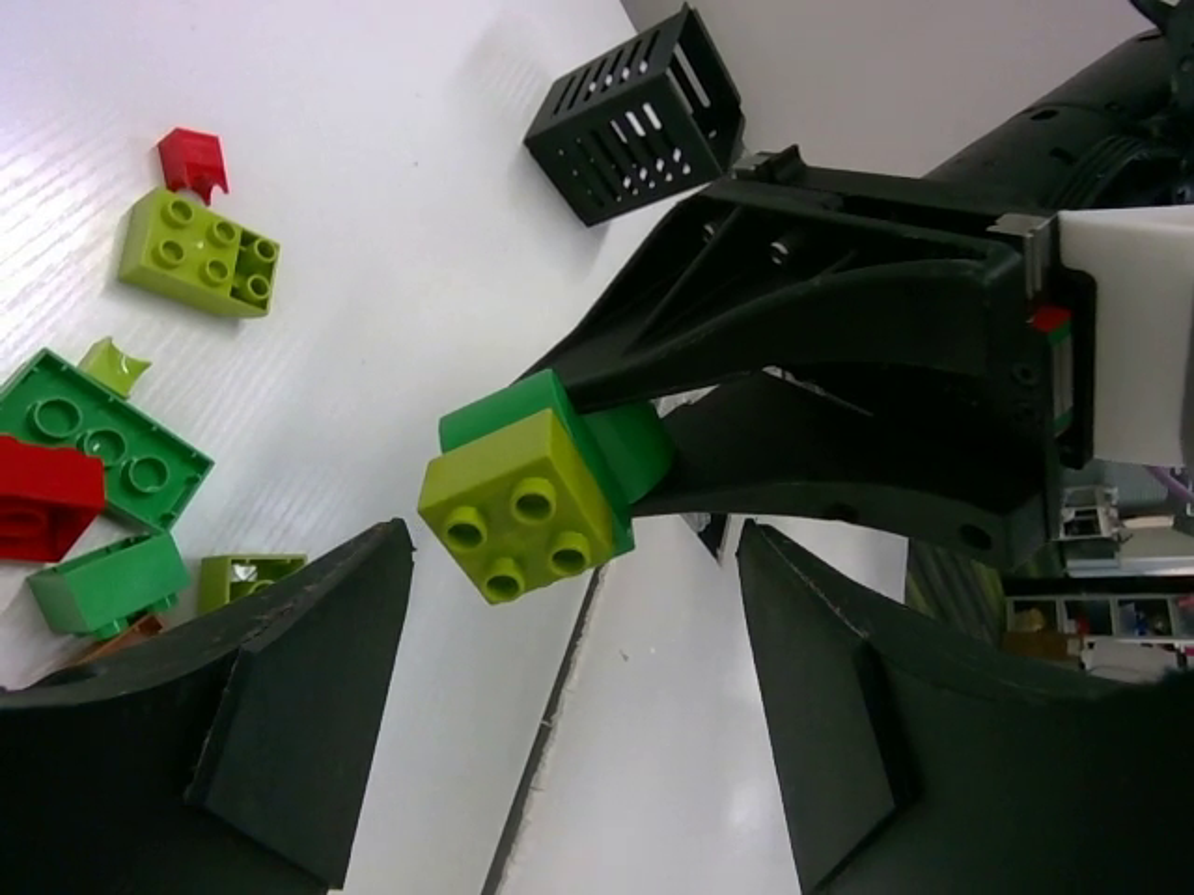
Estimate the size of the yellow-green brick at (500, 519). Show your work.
Physical size ~ 3.6 cm
Opposite edges: (447, 546), (591, 474)
Size in the image = sqrt((591 - 447)**2 + (546 - 474)**2) = 161 px
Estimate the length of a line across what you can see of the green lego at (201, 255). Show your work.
Physical size ~ 3.5 cm
Opposite edges: (184, 303), (216, 215)
Size in the image = sqrt((216 - 184)**2 + (303 - 215)**2) = 94 px
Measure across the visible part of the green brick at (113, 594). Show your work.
Physical size ~ 2.5 cm
Opposite edges: (97, 550), (126, 627)
Size in the image = sqrt((126 - 97)**2 + (627 - 550)**2) = 82 px
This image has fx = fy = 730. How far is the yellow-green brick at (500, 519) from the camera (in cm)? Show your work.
Depth = focal length * physical size / size in the image = 730 * 3.6 / 161 = 16.3 cm
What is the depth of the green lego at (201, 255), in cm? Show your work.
Depth = focal length * physical size / size in the image = 730 * 3.5 / 94 = 27.2 cm
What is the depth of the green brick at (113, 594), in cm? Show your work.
Depth = focal length * physical size / size in the image = 730 * 2.5 / 82 = 22.3 cm
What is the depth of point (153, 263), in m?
0.25
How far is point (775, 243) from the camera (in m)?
0.18
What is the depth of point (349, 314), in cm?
33.7
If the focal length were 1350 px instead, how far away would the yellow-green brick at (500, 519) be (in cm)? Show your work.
Depth = focal length * physical size / size in the image = 1350 * 3.6 / 161 = 30.2 cm
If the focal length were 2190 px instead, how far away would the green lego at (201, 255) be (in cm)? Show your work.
Depth = focal length * physical size / size in the image = 2190 * 3.5 / 94 = 81.5 cm
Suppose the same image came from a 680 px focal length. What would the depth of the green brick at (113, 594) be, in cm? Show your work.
Depth = focal length * physical size / size in the image = 680 * 2.5 / 82 = 20.7 cm
